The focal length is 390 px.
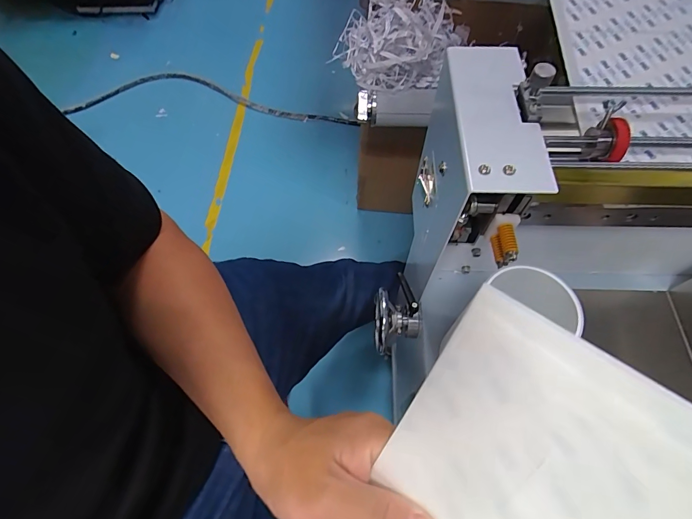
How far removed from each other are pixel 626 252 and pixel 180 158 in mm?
1515

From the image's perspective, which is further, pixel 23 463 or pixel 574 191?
pixel 574 191

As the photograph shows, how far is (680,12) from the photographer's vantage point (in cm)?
49.2

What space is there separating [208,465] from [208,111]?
1423mm

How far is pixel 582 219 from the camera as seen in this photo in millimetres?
408

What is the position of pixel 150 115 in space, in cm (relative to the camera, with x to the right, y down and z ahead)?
(-77.9, -57.4, 154.4)

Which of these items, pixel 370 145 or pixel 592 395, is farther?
pixel 370 145

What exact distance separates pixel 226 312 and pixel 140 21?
1979 millimetres

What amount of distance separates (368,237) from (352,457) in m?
1.12

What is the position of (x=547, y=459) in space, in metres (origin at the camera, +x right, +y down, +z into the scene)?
(0.089, 0.088, 0.171)

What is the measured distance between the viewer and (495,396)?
182 millimetres

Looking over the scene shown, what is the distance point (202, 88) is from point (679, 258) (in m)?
1.59

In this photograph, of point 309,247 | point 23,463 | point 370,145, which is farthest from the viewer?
point 309,247

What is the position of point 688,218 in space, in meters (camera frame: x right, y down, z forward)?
(0.355, -0.042, 0.401)

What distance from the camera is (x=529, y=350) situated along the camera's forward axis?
0.563ft

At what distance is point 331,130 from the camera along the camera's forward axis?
1425 mm

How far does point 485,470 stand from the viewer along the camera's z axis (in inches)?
7.39

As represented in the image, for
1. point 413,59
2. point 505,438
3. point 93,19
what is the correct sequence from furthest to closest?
point 93,19
point 413,59
point 505,438

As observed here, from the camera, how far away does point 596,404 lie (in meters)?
0.16

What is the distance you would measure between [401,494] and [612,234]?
0.39 metres

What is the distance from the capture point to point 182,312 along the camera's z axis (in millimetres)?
297

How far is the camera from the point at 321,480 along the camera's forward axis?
20.8 cm

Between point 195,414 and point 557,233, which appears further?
point 557,233
